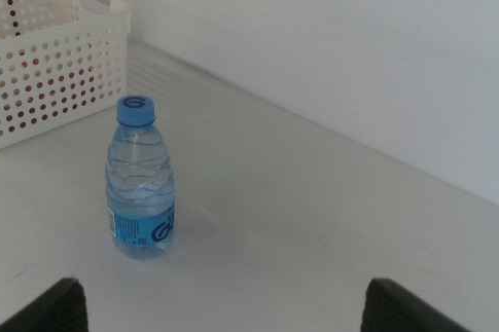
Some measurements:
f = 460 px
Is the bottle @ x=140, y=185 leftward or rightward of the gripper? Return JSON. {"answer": "left"}
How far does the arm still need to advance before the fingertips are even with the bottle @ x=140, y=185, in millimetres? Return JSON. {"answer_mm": 286}
